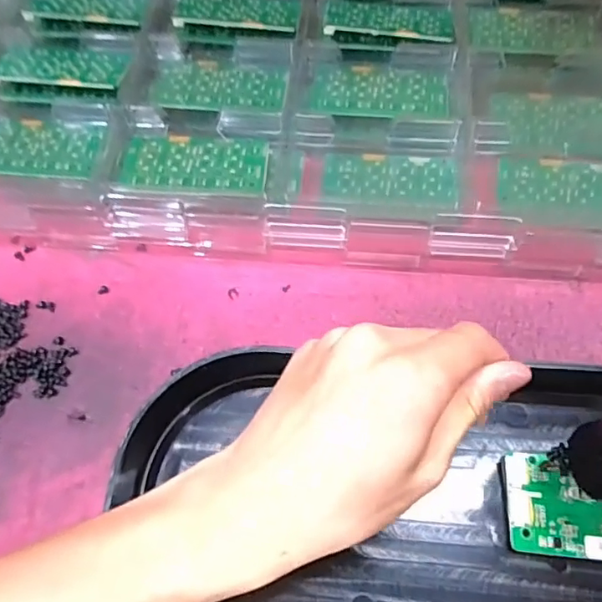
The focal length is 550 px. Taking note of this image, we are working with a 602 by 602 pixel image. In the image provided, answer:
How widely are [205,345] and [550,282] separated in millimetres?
218

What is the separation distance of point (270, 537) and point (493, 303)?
0.685 ft

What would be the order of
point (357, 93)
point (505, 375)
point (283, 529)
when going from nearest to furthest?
point (283, 529) < point (505, 375) < point (357, 93)

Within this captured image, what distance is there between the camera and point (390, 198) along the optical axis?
364mm

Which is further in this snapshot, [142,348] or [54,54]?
[54,54]

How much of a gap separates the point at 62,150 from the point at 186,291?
132 mm

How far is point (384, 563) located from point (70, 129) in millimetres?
337

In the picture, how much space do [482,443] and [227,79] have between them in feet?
0.987

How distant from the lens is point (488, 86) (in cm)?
40.5

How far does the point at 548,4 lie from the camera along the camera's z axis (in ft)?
1.379

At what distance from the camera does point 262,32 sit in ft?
1.344

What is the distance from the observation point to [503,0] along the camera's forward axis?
0.426m

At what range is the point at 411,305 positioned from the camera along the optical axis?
33.9 centimetres

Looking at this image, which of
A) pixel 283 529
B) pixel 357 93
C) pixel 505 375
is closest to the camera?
pixel 283 529

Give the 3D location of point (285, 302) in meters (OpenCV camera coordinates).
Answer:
(-0.010, 0.001, 0.344)

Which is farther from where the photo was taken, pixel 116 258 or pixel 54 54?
pixel 54 54

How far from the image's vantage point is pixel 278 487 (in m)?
0.197

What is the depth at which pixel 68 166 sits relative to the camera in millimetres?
362

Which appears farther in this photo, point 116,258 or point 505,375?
point 116,258

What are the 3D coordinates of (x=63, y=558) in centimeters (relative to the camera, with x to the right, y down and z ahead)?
(-9.0, 9.8, 20.8)

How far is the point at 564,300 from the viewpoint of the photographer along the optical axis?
0.336 meters

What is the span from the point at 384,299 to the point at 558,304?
10.6 cm

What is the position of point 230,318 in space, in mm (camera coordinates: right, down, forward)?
(-44, 11, 340)
